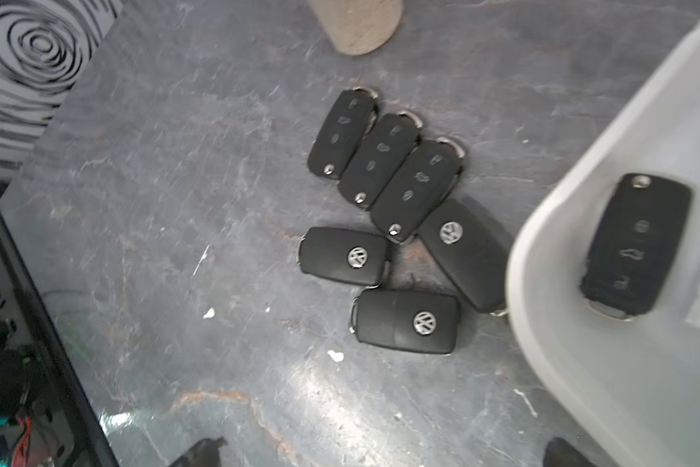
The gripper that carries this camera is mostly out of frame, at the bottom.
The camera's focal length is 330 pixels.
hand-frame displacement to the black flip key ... Right 121 millimeters, up 22 millimeters, forward 83 millimeters
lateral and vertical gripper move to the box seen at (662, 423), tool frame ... Right 131 millimeters, down 47 millimeters
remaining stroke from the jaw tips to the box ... 45 millimeters
